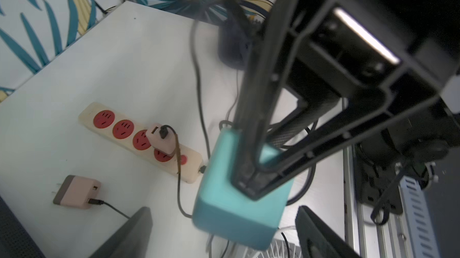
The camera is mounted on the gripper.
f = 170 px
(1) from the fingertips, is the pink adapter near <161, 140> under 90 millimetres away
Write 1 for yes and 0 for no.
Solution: 0
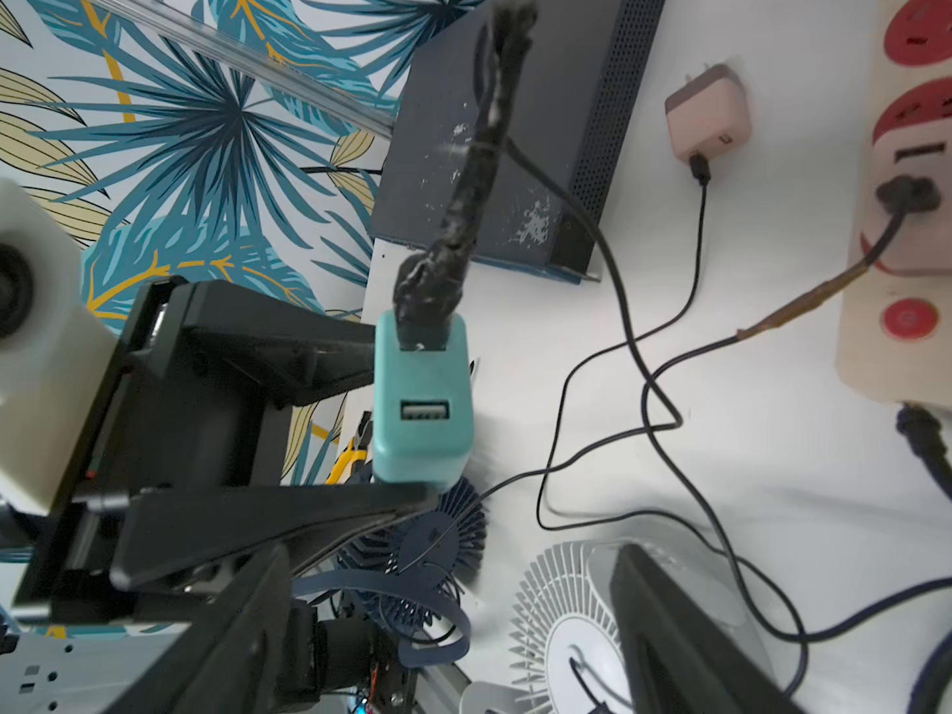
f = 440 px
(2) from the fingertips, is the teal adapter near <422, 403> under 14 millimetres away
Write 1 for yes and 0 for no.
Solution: 0
